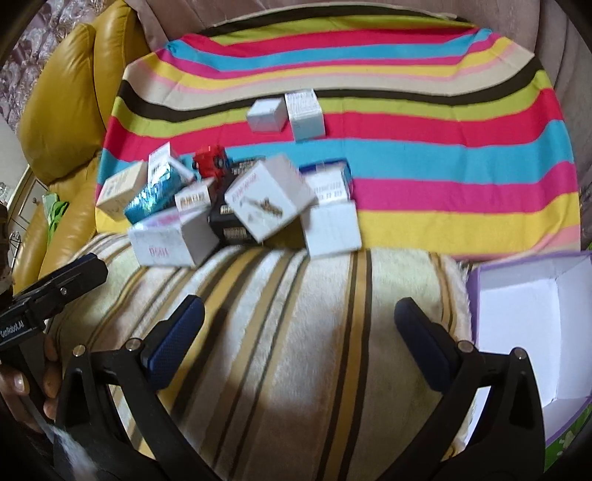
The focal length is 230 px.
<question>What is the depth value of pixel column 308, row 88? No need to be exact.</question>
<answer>Around 351 millimeters.</answer>
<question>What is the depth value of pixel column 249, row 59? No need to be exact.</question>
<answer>Around 476 millimeters.</answer>
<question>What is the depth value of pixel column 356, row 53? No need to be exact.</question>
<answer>Around 411 millimeters.</answer>
